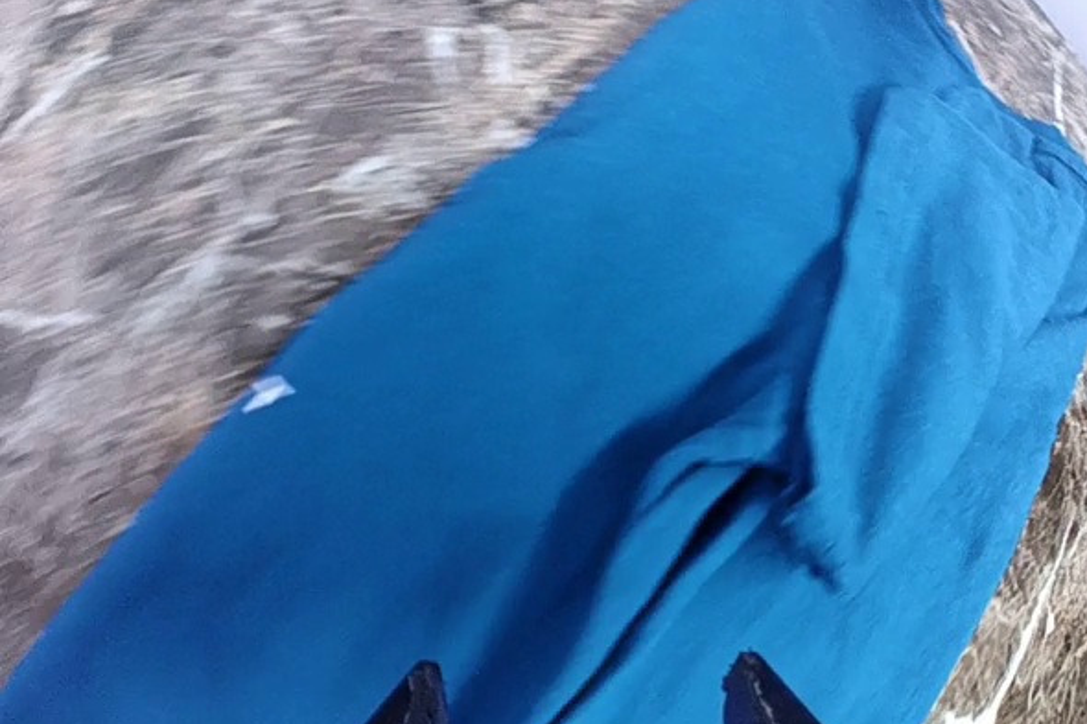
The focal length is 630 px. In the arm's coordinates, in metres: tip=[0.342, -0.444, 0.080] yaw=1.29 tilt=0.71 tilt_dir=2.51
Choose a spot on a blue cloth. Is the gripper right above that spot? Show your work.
Blue cloth: pixel (763, 321)
Going straight down, the gripper lands at: (528, 633)
Gap right in the image ≈ 0.065 m
Gap up in the image ≈ 0.078 m
Image right, in the arm's axes = (cos(yaw), sin(yaw)) = (cos(1.29), sin(1.29)) = (0.277, 0.961)
Image up, in the arm's axes = (-sin(yaw), cos(yaw)) = (-0.961, 0.277)
Move = gap right × image right + gap up × image up = 0.065 × (0.277, 0.961) + 0.078 × (-0.961, 0.277) = (-0.057, 0.084) m
New position = tip + move = (0.342, -0.444) + (-0.057, 0.084) = (0.285, -0.360) m
Length of the move = √((-0.057)² + 0.084²) = 0.102 m
Lined up (within 0.02 m)? 0.102 ≥ 0.02, so no
